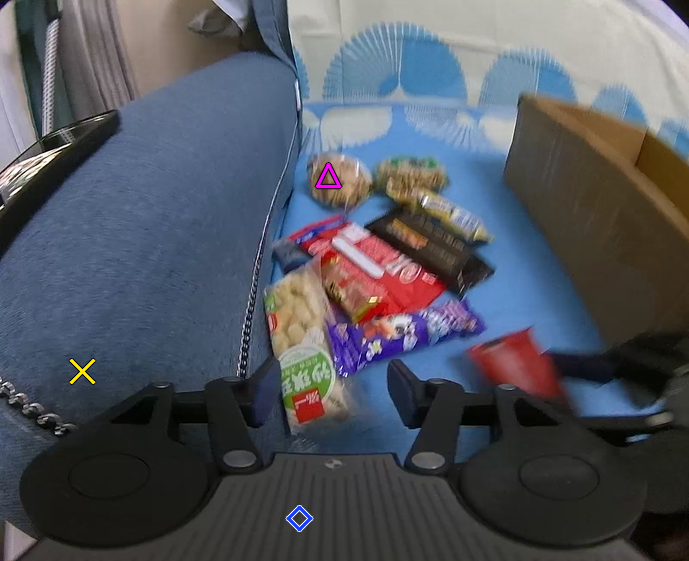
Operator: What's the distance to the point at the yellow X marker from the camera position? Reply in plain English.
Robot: The point at the yellow X marker is at a depth of 7.5 centimetres.
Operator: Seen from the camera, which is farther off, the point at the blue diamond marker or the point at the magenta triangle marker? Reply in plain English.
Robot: Of the pair the point at the blue diamond marker and the point at the magenta triangle marker, the one farther out is the point at the magenta triangle marker.
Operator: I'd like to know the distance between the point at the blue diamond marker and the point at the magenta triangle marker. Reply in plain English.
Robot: The actual distance between the point at the blue diamond marker and the point at the magenta triangle marker is close to 34.0 centimetres.
